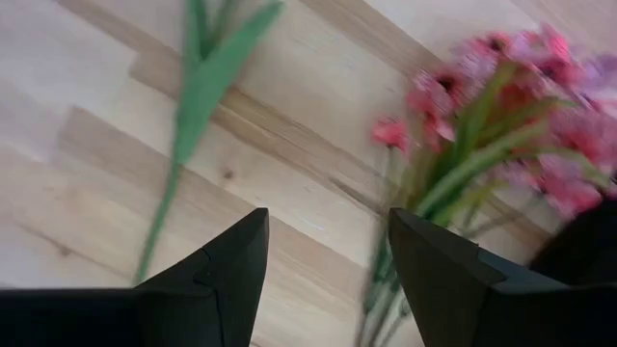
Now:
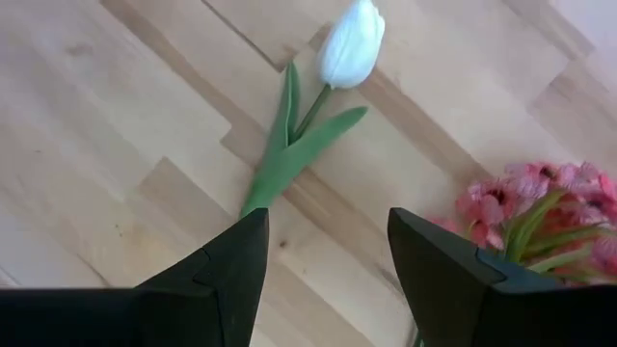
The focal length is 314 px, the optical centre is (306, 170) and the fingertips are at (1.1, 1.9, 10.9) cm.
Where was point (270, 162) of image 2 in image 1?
[190, 88]
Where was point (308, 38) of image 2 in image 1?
out of view
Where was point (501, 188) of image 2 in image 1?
[449, 73]
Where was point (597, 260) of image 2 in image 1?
[553, 134]
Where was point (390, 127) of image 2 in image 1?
[316, 21]
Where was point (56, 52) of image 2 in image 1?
out of view
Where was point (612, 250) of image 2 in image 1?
[567, 120]
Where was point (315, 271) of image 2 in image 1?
[270, 196]
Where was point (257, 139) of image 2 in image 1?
[170, 64]
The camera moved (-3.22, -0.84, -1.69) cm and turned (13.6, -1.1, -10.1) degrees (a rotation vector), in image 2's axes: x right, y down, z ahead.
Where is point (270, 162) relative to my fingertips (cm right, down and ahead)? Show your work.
In image 1: (190, 88)
Lens distortion: small
Without the rotation = (190, 88) rotated by (-13.6, 1.1, 10.1) degrees = (210, 147)
Disparity in x = 210 - 270 = -60 px
Pixels from centre = 210 - 306 = -96 px
Depth = (focal length * move right - pixels from centre * move ahead) / disparity = (314 * (-3.22) - (-96) * (-1.69)) / (-60) = (-1011.08 - 162.24) / (-60) = -1173.32 / (-60) = 19.6 cm
Right of the camera = (x - centre x) * depth / focal length = (270 - 306) * 19.6 / 314 = -2.2 cm
Down from the camera = (y - centre y) * depth / focal length = (162 - 170) * 19.6 / 314 = -0.5 cm
Offset = (right, down, depth) - fingertips = (-2.2, -0.5, 19.6) - (1.1, 1.9, 10.9) = (-3.3, -2.4, 8.7) cm
Between the fingers? no
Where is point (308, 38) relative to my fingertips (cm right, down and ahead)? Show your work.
In image 1: out of view, so can't triangulate
Depth ~ 19.5 cm
Right of the camera = (x - centre x) * depth / focal length = (308 - 306) * 19.5 / 314 = 0.1 cm
Down from the camera = (y - centre y) * depth / focal length = (38 - 170) * 19.5 / 314 = -8.2 cm
Offset = (right, down, depth) - fingertips = (0.1, -8.2, 19.5) - (1.1, 1.9, 10.9) = (-1.0, -10.1, 8.6) cm
Between the fingers? no
